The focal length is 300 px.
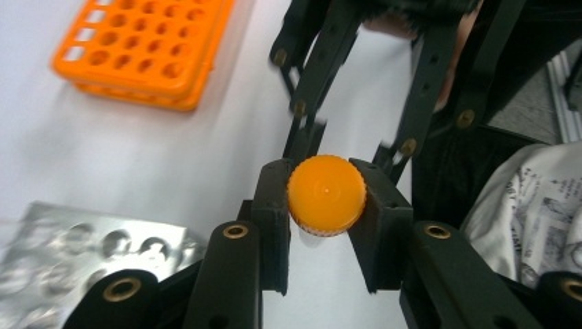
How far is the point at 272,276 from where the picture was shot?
0.264ft

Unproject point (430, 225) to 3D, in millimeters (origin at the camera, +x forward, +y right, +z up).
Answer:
(74, 35, -15)

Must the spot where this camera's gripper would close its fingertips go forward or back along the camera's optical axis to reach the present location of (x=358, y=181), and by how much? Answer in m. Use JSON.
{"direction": "back", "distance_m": 0.027}

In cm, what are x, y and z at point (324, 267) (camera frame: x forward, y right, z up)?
(24.8, 2.9, -8.7)

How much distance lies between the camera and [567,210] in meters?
0.307

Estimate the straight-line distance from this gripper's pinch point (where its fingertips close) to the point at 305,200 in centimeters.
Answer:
2.9

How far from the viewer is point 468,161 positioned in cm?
40.8

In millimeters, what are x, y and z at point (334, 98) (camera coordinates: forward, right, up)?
(310, 47, 69)

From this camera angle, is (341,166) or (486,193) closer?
(341,166)

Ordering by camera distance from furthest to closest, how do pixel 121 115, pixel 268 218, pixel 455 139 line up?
pixel 455 139 → pixel 121 115 → pixel 268 218

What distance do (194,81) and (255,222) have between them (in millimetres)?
220

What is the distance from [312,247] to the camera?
254 mm

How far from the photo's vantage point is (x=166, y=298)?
0.207ft

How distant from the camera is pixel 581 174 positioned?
31.8 centimetres

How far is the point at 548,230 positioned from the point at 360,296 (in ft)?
0.738

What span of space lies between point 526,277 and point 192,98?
1.226ft

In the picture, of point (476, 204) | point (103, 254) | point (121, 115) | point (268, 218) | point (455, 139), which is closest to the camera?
point (268, 218)

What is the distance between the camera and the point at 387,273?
7.8 cm

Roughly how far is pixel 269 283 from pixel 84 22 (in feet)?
1.019

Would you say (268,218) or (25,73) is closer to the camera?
(268,218)

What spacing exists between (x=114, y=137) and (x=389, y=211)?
0.287m

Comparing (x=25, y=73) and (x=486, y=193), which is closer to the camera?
(x=25, y=73)

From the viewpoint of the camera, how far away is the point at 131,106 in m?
0.296

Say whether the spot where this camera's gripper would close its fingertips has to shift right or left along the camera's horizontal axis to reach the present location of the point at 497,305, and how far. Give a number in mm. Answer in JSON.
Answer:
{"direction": "right", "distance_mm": 25}

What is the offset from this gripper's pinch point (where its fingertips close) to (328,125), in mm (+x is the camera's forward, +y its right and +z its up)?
(186, 28, 45)

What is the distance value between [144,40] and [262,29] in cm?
13.2

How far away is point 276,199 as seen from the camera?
81 millimetres
